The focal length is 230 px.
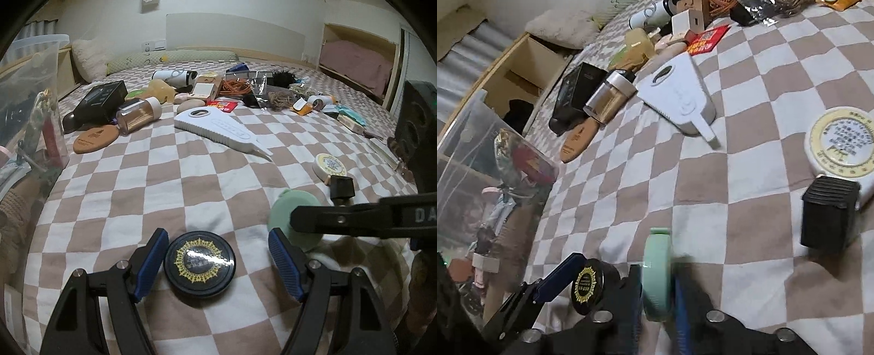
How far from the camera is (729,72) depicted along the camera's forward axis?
0.206m

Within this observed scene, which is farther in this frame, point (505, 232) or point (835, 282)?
point (505, 232)

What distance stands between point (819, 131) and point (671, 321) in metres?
0.140

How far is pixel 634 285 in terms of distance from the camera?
93 mm

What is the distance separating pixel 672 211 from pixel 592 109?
26.1 cm

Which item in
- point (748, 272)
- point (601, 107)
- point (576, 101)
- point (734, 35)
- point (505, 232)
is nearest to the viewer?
point (748, 272)

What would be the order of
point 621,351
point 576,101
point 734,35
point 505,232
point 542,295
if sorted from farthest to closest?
1. point 576,101
2. point 505,232
3. point 734,35
4. point 542,295
5. point 621,351

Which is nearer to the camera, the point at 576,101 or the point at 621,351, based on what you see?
the point at 621,351

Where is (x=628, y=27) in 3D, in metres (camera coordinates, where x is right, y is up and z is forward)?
(-0.089, 0.518, 0.672)

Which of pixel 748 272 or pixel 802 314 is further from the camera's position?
pixel 748 272

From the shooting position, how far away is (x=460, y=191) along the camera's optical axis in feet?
0.773

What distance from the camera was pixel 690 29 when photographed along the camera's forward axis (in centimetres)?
30.4

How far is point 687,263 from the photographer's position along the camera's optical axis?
13.4cm

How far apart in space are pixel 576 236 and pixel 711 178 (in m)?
0.167

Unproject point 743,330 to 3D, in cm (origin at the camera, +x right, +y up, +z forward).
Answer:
(3.1, -5.1, 6.3)

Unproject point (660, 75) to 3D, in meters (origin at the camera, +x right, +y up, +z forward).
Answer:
(0.006, 0.131, 0.278)

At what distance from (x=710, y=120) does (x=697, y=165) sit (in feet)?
0.142

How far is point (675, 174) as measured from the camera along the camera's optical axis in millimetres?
181

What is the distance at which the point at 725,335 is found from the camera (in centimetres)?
6.1

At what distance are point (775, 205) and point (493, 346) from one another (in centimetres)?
21.3

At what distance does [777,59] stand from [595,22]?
114.0cm

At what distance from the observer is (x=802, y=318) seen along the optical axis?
0.074m

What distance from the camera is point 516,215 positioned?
0.313m
